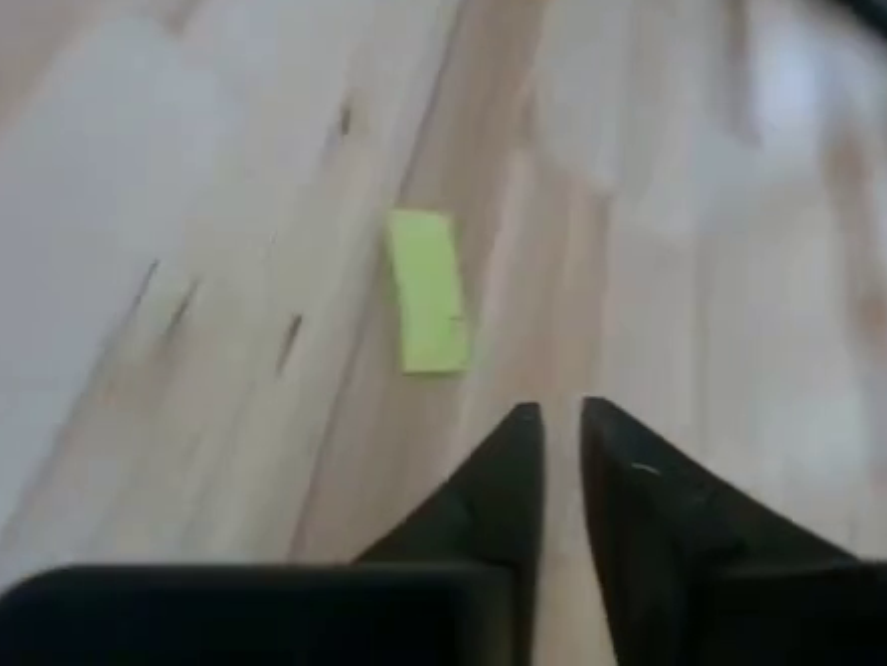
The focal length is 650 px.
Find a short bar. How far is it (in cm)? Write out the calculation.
Location: (427, 292)
Endpoints: (395, 294), (463, 287)
Size in pixels = √((463 - 395)² + (294 - 287)²) = 68 px
Physical size ≈ 2.1 cm
Depth = focal length × physical size / size in pixels = 650 × 2.1 / 68 = 20.1 cm
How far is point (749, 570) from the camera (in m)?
0.05
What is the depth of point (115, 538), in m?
0.13
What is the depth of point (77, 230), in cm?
15.5
